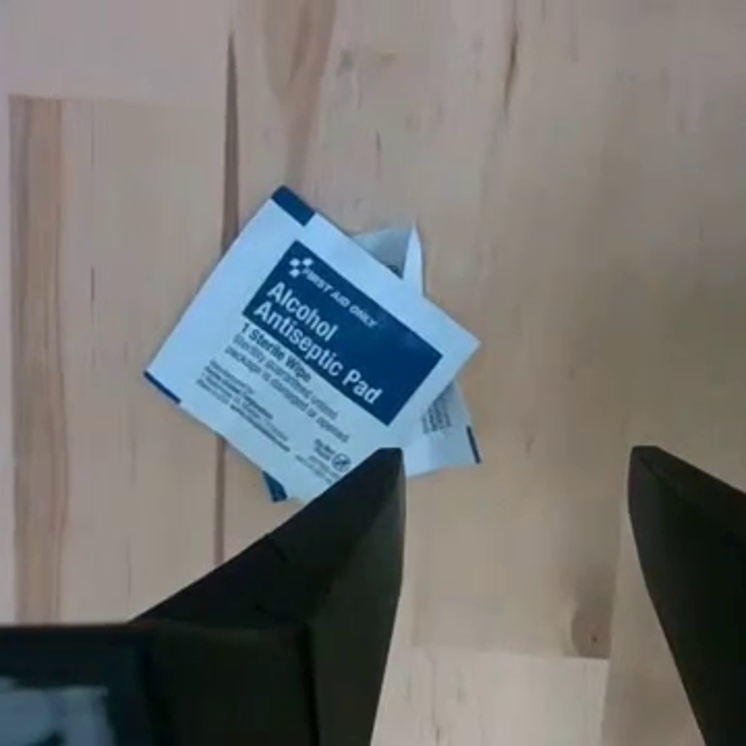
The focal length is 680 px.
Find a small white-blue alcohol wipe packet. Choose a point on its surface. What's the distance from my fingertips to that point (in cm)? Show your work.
Where the fingertips would meet: pixel (533, 487), depth ≈ 10.9 cm
Small white-blue alcohol wipe packet: pixel (309, 359), depth ≈ 13.6 cm
Ahead = object depth - fingertip depth = 13.6 - 10.9 = 2.7 cm
Right of the fingertips ≈ -4.2 cm
Down from the fingertips ≈ -2.1 cm
Total distance = √(ahead² + right² + down²) = √(2.7² + (-4.2)² + (-2.1)²) = 5.4 cm
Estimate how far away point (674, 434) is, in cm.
14.3
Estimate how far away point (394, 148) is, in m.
0.14
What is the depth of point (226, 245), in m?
0.14
